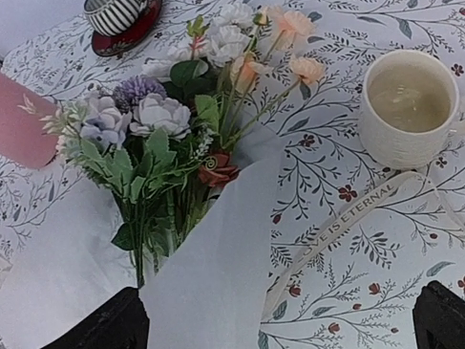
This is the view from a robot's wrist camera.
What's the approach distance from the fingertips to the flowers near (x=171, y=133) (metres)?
0.200
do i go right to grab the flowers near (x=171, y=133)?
no
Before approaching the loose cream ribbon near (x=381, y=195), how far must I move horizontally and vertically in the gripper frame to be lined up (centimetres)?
right by 10.6, then down by 9.8
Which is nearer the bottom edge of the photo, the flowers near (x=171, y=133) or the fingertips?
the fingertips
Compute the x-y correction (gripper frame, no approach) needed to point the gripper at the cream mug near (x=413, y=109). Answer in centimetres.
right by 15.2, then down by 2.5
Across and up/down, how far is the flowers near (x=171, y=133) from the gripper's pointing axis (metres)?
left by 0.096, then down by 0.029
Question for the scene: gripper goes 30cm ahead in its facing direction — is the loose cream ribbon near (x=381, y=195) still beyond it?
no
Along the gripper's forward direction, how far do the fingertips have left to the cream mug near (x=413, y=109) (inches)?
10.1
